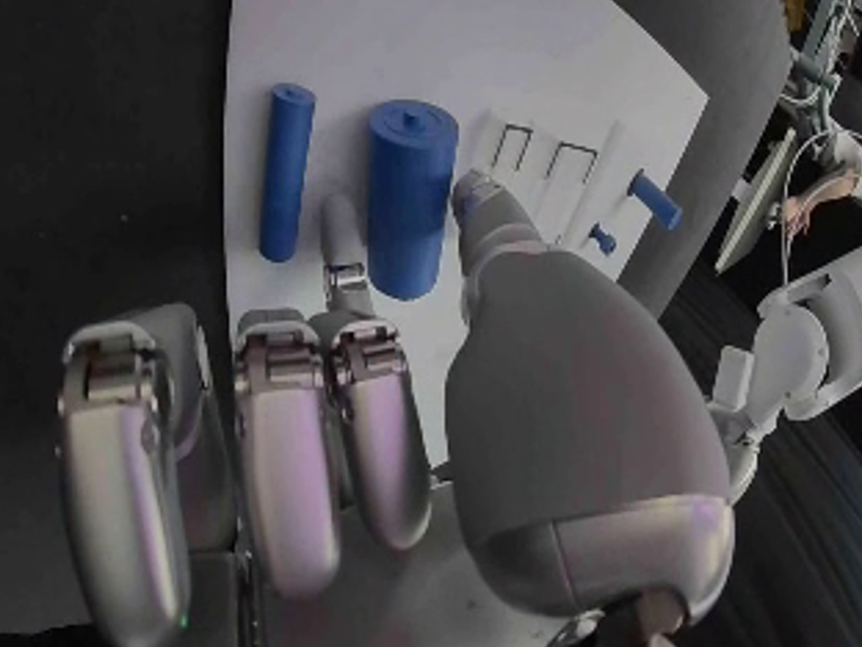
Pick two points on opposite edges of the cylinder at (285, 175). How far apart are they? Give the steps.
Physical size ≈ 5.2 cm
Edge pixels: (277, 261), (294, 88)
Apparent size = √((294 - 277)² + (261 - 88)²) = 174 px
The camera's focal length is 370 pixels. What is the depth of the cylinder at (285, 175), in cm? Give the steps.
Distance from the camera = focal length × physical size / apparent size = 370 × 5.2 / 174 = 11.1 cm
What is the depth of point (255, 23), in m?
0.10
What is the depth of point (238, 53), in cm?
9.8
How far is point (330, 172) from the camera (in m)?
0.14
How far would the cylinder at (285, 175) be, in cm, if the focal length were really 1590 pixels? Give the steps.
Distance from the camera = focal length × physical size / apparent size = 1590 × 5.2 / 174 = 47.5 cm
